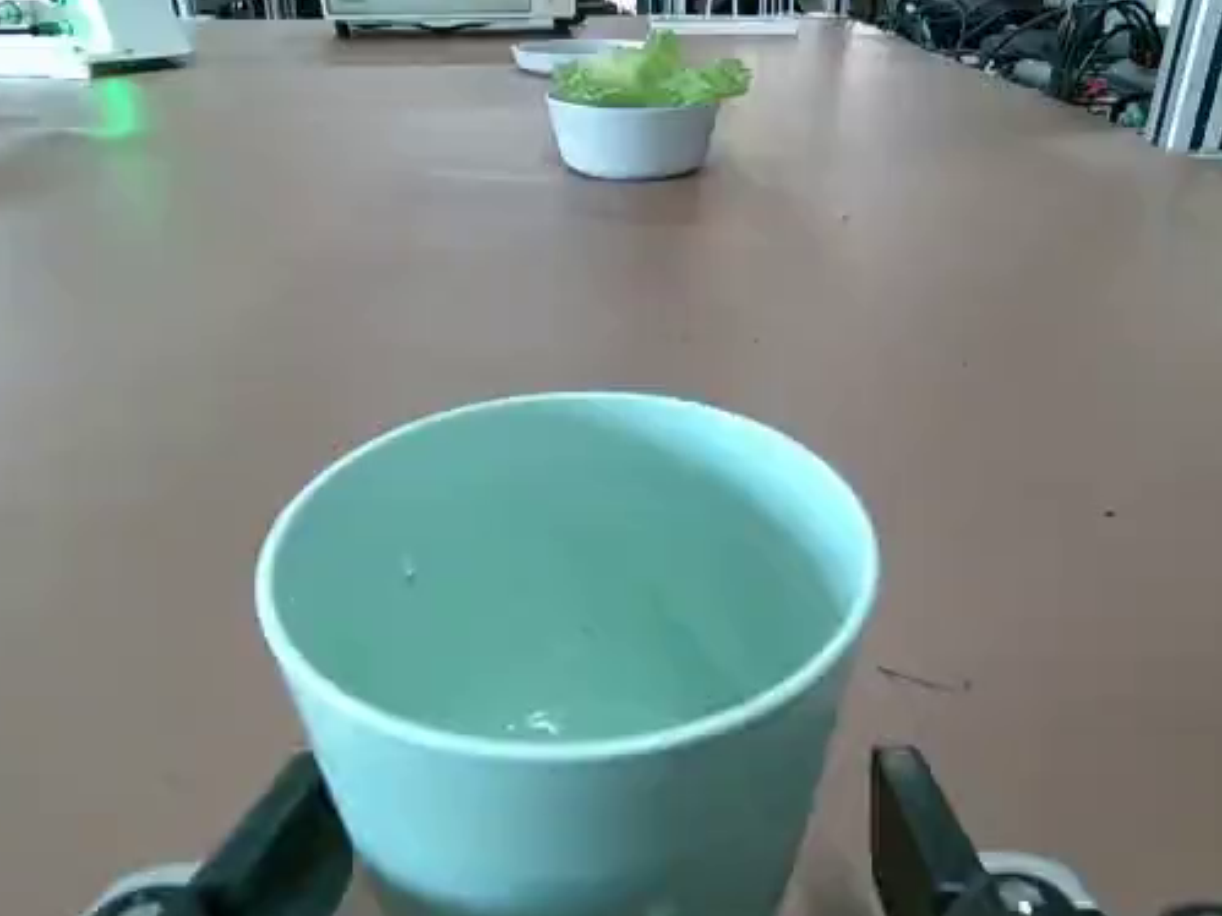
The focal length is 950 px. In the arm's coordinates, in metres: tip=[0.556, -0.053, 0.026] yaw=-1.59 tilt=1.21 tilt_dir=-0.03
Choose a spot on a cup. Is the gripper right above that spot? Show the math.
Cup: pixel (569, 667)
Where the gripper would land: (619, 875)
Gap right in the image ≈ -0.009 m
Gap up in the image ≈ 0.015 m
Image right, in the arm's axes = (cos(yaw), sin(yaw)) = (cos(-1.59), sin(-1.59)) = (-0.019, -1.000)
Image up, in the arm's axes = (-sin(yaw), cos(yaw)) = (1.000, -0.019)
Move = gap right × image right + gap up × image up = -0.009 × (-0.019, -1.000) + 0.015 × (1.000, -0.019) = (0.015, 0.009) m
Target = tip + move = (0.556, -0.053) + (0.015, 0.009) = (0.571, -0.044) m
Distance to move = √(0.015² + 0.009²) = 0.017 m
Lined up (within 0.02 m)? 0.017 < 0.02, so yes
